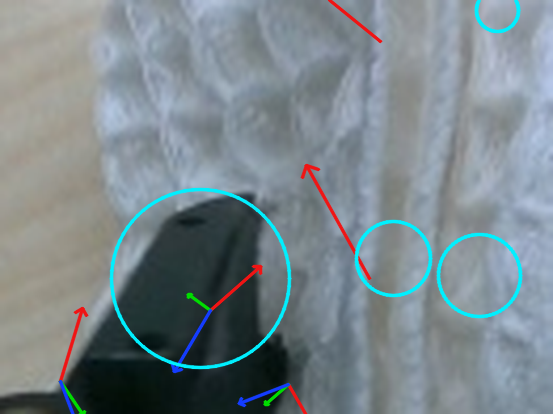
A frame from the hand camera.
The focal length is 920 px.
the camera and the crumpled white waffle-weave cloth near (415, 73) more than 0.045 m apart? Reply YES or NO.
YES

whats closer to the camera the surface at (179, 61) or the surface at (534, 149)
surface at (534, 149)

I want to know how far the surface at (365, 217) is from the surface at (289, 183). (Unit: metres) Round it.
0.01

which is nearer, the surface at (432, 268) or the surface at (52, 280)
surface at (432, 268)

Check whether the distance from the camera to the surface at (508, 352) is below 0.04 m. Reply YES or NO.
NO

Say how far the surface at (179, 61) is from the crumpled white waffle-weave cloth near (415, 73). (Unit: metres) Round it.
0.03

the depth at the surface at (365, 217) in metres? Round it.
0.09

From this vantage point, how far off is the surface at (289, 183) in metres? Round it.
0.10

